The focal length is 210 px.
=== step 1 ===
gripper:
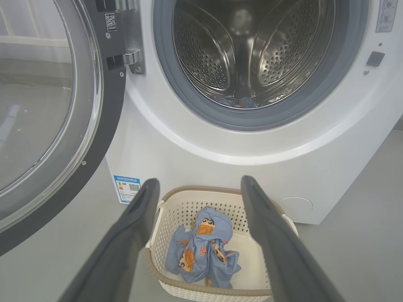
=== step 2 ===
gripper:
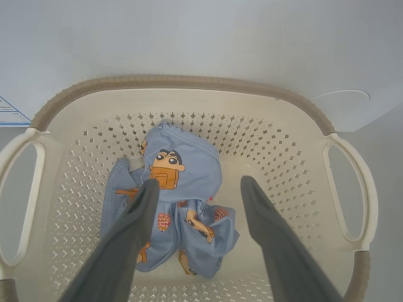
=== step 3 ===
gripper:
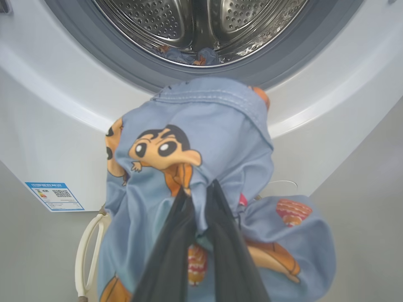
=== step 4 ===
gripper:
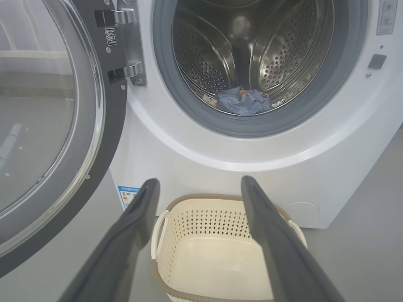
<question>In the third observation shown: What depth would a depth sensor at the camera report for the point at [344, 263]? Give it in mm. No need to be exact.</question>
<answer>roughly 408 mm</answer>
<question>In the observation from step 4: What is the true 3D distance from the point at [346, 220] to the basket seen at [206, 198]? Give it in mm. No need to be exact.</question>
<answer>roughly 428 mm</answer>
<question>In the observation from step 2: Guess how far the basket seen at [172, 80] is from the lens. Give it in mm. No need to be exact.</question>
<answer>roughly 205 mm</answer>
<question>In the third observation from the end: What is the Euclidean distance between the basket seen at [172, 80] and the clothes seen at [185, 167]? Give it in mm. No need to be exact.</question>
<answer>roughly 91 mm</answer>
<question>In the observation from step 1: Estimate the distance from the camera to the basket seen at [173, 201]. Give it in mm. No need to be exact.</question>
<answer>roughly 488 mm</answer>
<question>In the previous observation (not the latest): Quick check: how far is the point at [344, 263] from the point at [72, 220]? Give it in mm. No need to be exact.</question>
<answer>roughly 572 mm</answer>
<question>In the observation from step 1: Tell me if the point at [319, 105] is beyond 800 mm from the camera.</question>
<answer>no</answer>
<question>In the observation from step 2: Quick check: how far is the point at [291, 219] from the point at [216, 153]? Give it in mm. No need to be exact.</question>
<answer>roughly 129 mm</answer>
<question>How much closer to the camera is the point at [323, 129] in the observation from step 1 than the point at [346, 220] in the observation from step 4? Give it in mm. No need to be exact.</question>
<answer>189 mm</answer>
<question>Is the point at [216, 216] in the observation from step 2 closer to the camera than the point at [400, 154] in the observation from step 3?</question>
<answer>yes</answer>
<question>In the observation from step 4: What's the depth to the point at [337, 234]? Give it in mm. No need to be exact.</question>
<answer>roughly 547 mm</answer>
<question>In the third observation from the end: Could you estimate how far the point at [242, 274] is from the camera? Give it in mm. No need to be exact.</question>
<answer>roughly 260 mm</answer>
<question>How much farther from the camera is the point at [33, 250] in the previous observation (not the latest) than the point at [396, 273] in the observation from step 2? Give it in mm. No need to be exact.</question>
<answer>129 mm</answer>
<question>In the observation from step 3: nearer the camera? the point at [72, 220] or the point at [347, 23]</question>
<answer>the point at [347, 23]</answer>
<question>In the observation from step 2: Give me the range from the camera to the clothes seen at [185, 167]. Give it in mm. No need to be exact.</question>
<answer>roughly 220 mm</answer>
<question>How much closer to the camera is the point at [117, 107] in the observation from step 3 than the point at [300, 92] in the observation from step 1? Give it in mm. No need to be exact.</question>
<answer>120 mm</answer>
